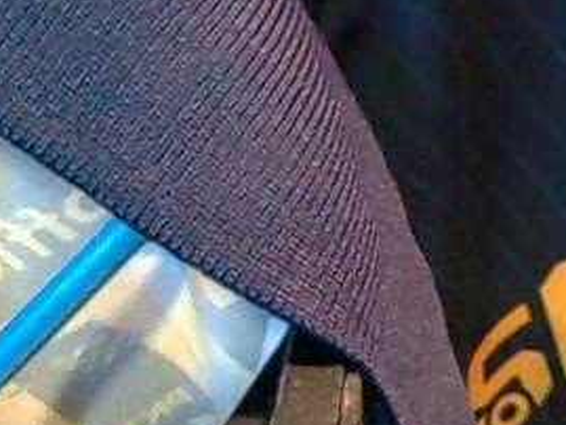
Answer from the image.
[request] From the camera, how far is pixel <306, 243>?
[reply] 3.6 inches.
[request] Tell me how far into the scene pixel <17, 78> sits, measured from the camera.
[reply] 3.2 inches.
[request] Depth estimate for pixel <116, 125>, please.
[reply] 3.4 inches.
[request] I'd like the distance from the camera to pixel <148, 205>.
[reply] 3.4 inches.
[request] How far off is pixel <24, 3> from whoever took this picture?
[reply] 3.2 inches.
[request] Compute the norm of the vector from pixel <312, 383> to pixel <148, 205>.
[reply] 0.9 inches.
